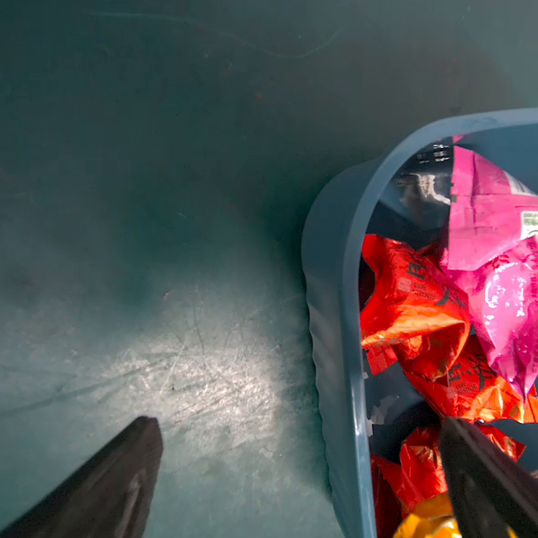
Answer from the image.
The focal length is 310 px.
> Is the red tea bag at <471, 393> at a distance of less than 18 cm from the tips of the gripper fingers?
yes
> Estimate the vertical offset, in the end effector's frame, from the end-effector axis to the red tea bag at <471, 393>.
5.0 cm down
